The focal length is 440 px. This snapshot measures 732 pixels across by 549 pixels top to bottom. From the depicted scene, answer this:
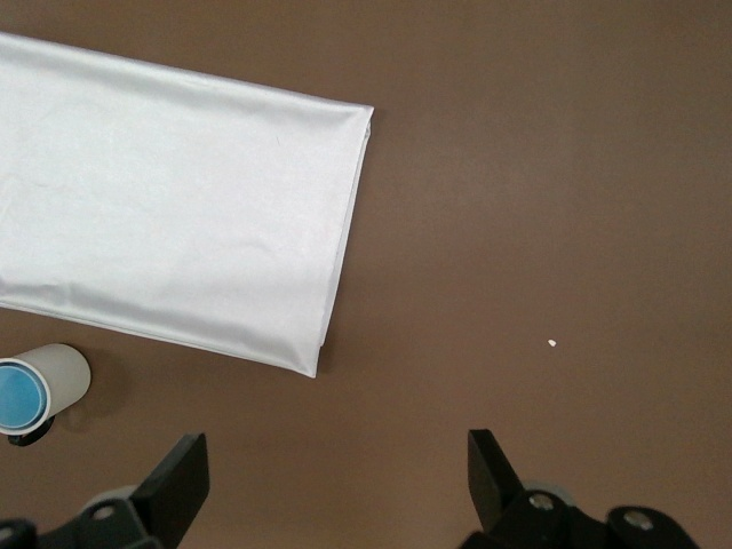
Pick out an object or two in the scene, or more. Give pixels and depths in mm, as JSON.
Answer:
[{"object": "blue cup", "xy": [21, 397], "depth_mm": 512}, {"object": "mug", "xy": [57, 373], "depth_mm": 541}]

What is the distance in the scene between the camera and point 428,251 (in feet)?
1.87

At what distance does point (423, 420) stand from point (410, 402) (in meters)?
0.03

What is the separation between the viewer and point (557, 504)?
0.336 feet

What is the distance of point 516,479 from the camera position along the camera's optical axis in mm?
117

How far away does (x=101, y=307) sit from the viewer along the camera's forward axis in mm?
584

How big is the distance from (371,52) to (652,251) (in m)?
0.43

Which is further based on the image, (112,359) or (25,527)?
(112,359)

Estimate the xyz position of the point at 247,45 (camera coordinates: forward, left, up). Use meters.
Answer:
(0.549, 0.151, 0.289)

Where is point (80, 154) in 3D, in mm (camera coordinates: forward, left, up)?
(567, 372, 157)

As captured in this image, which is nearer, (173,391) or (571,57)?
(571,57)

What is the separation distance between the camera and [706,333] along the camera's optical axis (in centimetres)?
56.9

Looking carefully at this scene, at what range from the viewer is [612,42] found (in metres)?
0.53

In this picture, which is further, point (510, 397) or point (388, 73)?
point (510, 397)

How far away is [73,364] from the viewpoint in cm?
57.3

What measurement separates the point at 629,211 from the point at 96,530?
61.8 cm

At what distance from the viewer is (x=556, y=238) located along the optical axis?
1.846 ft

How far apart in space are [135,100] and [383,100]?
31.6 cm
